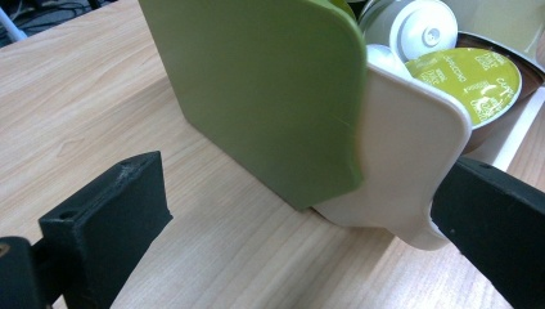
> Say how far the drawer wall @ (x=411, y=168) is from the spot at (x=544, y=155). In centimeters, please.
19.1
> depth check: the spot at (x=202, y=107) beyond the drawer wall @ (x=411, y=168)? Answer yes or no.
yes
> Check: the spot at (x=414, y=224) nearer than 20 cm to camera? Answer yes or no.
yes
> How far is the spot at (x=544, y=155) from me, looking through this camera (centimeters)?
19.8
